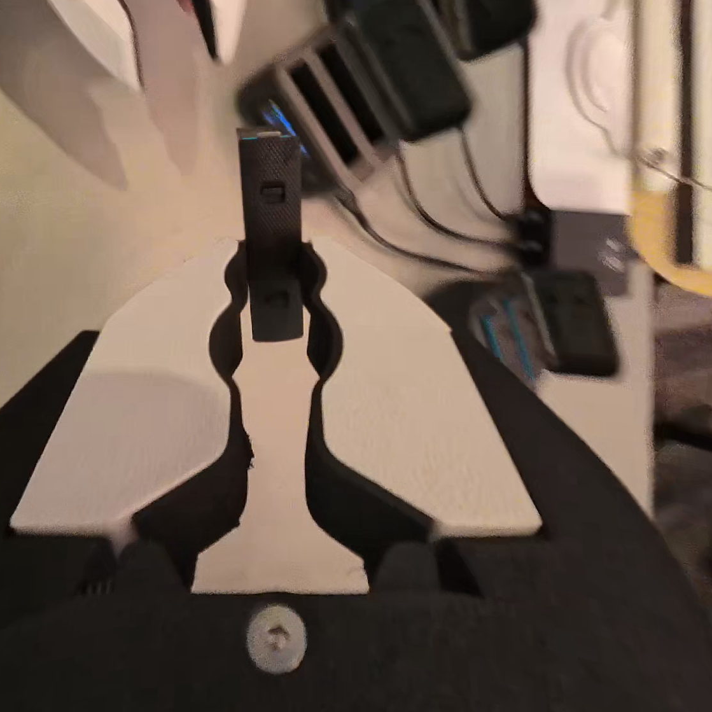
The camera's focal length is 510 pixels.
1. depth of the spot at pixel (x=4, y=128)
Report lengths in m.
0.191
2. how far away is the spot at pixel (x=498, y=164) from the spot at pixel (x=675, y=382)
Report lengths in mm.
1888
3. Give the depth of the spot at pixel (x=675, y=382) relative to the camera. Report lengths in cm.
198.9
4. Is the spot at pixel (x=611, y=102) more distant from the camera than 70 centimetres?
No.
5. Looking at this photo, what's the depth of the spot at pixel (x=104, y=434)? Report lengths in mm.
72
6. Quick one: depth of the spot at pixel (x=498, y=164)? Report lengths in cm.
37.7
